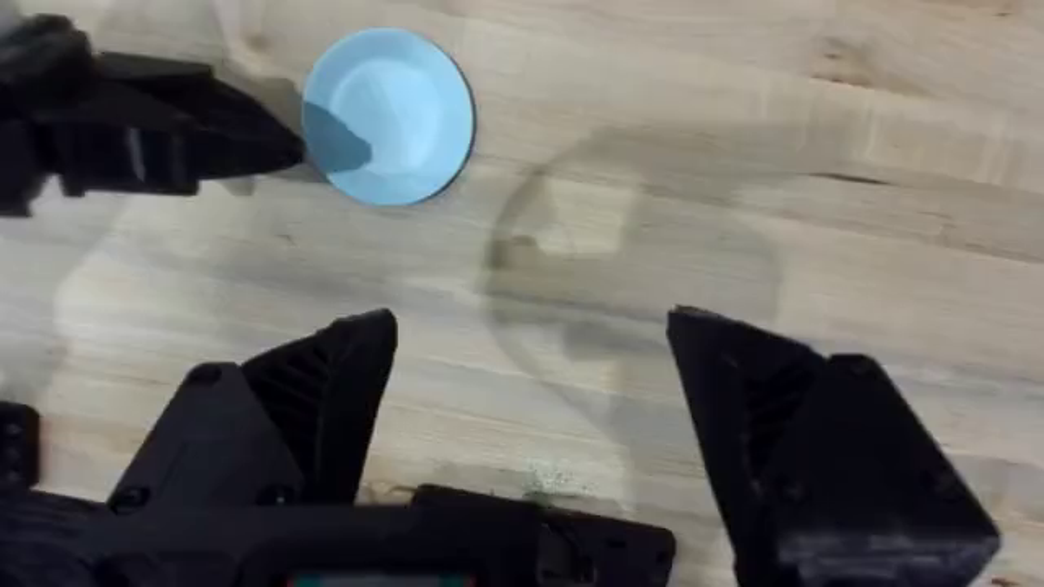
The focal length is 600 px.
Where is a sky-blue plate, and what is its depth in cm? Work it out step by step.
Pixel: (389, 106)
Opposite edges: (302, 116), (473, 116)
Size in pixels = 473 - 302 = 171 px
Physical size ≈ 11.6 cm
Distance = focal length × physical size / size in pixels = 600 × 11.6 / 171 = 40.7 cm
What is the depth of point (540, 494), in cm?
45.1
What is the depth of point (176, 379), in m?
0.45
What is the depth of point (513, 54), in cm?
39.2
